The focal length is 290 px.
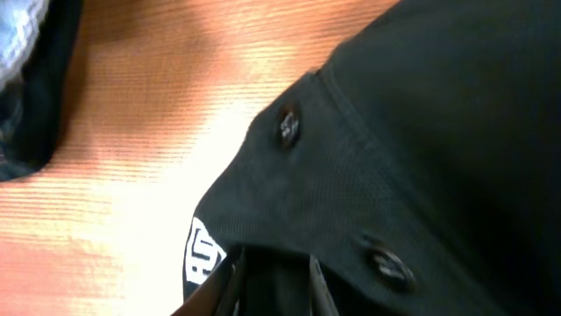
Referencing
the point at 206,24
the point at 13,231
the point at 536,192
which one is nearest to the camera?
the point at 536,192

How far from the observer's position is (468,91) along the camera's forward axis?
0.109m

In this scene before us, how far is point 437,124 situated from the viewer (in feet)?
0.365

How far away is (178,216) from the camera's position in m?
0.140

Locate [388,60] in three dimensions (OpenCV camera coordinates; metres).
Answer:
(0.043, -0.039, 0.114)

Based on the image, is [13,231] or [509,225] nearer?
[509,225]

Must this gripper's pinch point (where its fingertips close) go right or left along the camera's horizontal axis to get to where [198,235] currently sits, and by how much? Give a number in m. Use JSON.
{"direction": "left", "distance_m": 0.034}

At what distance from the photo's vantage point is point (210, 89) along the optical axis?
0.134m

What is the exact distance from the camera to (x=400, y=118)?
113mm

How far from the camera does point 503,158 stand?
10.7cm

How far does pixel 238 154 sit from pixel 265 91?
31 millimetres

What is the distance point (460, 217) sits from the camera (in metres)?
0.108

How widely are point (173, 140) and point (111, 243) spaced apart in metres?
0.066

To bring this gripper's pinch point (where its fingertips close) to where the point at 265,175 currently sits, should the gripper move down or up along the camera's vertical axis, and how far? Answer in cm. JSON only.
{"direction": "up", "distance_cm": 2.7}

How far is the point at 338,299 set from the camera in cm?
6.1

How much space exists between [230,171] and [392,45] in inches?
3.30

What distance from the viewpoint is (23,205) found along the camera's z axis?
161 mm

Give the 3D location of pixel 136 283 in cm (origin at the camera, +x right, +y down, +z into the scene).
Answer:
(-7.5, 6.5, 14.7)

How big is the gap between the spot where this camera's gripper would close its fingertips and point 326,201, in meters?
0.029

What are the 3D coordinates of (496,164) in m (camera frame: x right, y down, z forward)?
(0.082, 0.002, 0.107)

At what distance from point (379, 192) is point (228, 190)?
6.1 centimetres

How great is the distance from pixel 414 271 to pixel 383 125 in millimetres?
56

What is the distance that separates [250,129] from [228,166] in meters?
0.019

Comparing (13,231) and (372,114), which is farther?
(13,231)

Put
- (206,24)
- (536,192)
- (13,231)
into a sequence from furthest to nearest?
(13,231)
(206,24)
(536,192)

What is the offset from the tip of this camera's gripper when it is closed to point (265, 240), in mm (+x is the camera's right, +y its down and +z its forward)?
(-5, -3, 13)

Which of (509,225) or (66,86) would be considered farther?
(66,86)
